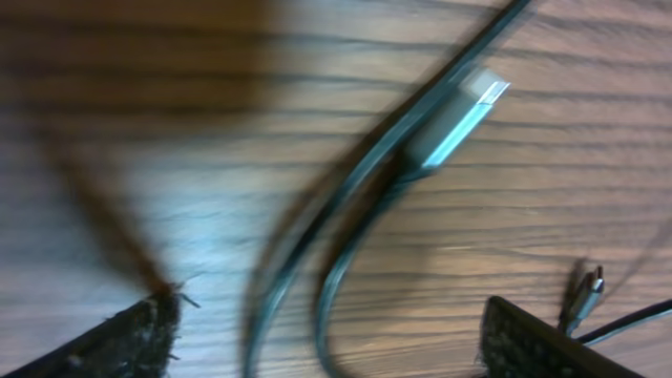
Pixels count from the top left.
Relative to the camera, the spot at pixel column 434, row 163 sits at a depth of 9.1 centimetres.
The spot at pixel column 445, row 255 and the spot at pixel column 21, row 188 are 12.2 centimetres apart.
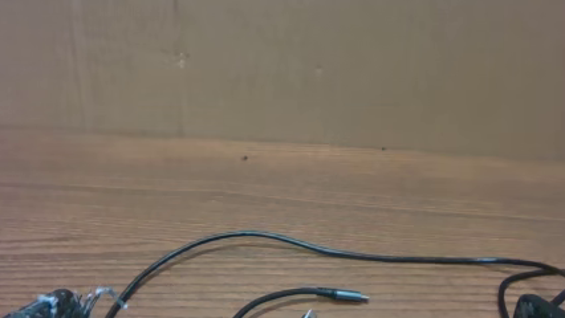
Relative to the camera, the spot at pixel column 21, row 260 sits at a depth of 39.2 centimetres.
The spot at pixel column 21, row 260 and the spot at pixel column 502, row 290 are 42.4 centimetres apart.
